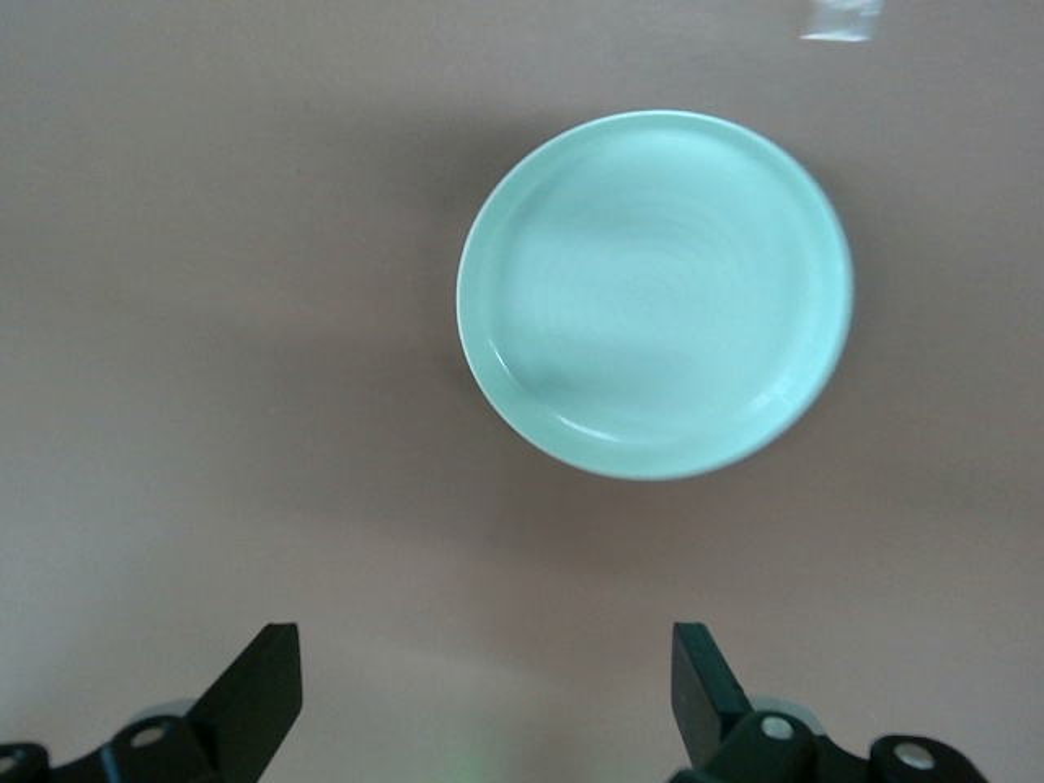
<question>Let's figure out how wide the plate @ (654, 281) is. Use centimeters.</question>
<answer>roughly 18.6 centimeters</answer>
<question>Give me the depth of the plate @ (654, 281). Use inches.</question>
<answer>roughly 12.2 inches</answer>
